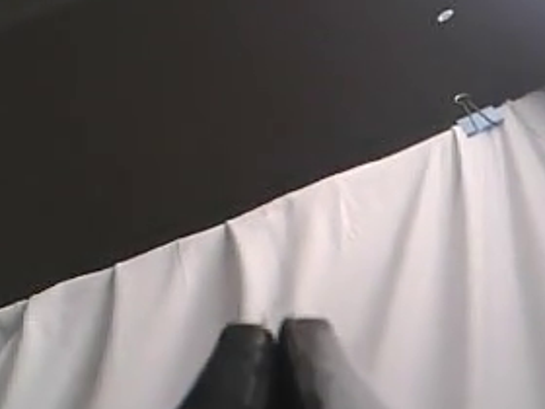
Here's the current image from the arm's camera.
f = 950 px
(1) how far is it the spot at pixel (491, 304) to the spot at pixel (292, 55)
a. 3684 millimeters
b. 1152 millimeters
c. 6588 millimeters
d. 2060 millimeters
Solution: b
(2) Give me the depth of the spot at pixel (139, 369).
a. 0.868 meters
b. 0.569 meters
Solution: a
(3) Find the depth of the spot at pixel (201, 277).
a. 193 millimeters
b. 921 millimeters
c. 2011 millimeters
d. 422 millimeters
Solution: b
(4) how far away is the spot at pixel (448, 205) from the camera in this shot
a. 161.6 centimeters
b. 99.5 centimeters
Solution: b
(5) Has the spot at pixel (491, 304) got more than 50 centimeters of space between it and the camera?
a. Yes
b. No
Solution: a
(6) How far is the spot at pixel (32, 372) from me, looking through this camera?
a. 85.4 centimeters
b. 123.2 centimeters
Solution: a
